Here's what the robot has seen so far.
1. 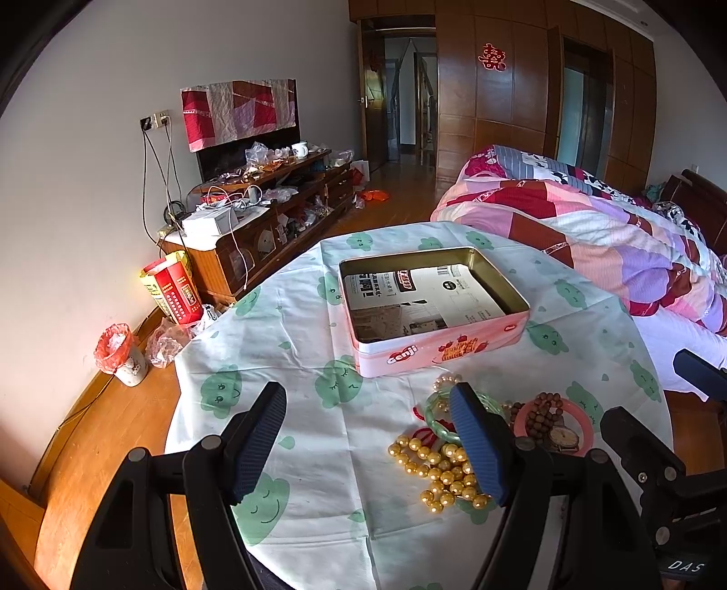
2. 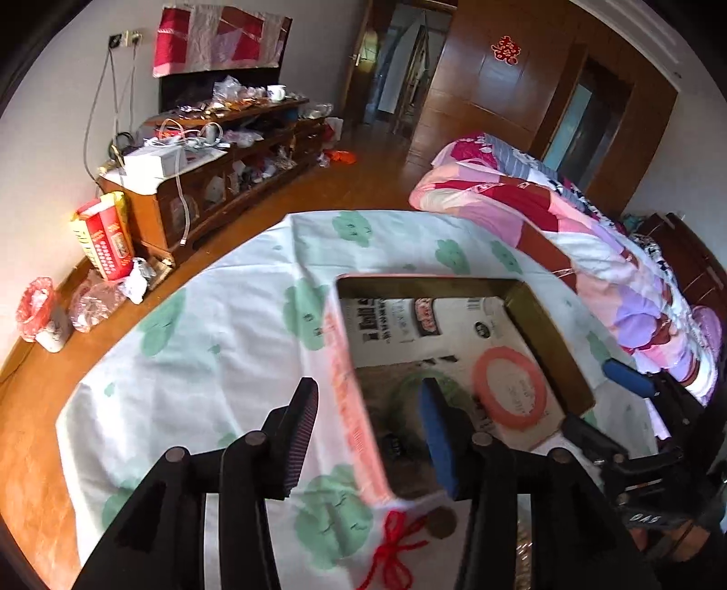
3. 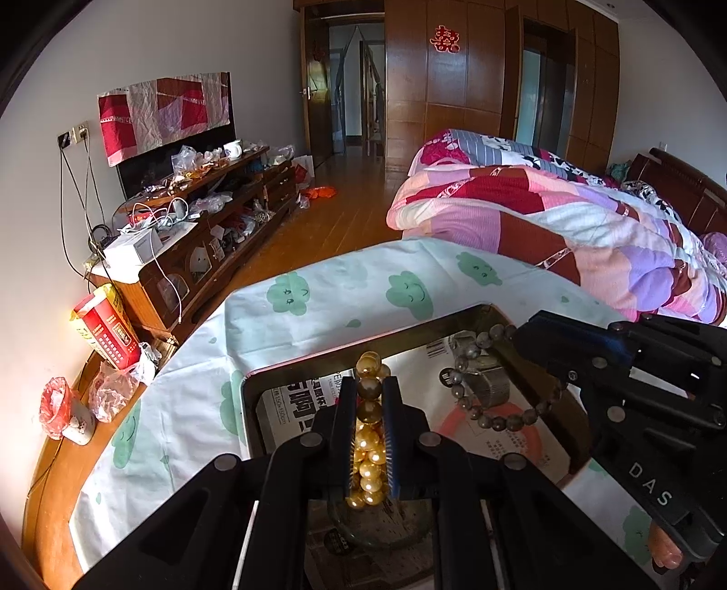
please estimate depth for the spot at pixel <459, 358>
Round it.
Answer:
8 inches
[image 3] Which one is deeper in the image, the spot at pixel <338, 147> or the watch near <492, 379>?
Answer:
The spot at pixel <338, 147>
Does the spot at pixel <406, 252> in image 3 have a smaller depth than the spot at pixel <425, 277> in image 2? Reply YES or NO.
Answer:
NO
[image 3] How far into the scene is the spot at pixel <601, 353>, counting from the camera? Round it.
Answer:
3 inches
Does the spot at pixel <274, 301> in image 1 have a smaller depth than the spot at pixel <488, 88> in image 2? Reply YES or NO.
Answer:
YES
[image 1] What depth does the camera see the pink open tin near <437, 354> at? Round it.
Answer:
11 inches
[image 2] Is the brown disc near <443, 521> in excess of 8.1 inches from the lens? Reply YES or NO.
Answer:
NO
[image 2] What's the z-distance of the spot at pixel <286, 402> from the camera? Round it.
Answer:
6 inches
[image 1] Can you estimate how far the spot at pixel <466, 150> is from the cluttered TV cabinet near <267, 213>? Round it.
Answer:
95 inches
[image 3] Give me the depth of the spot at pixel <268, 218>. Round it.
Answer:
61 inches
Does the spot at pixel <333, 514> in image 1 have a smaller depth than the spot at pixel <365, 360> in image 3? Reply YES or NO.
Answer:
NO
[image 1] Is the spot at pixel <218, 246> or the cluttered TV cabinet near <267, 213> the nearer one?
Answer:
The spot at pixel <218, 246>
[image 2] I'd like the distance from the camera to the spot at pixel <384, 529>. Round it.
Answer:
5 inches
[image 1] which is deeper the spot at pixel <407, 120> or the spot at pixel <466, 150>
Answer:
The spot at pixel <407, 120>
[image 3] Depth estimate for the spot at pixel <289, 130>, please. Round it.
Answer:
87 inches
